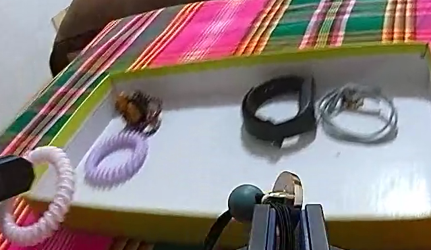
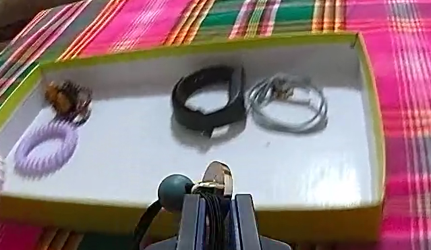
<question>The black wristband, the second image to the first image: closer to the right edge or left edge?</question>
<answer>Right edge.</answer>
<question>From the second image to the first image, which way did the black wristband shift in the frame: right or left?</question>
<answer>Right.</answer>
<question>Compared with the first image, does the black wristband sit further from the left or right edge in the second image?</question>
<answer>Right.</answer>
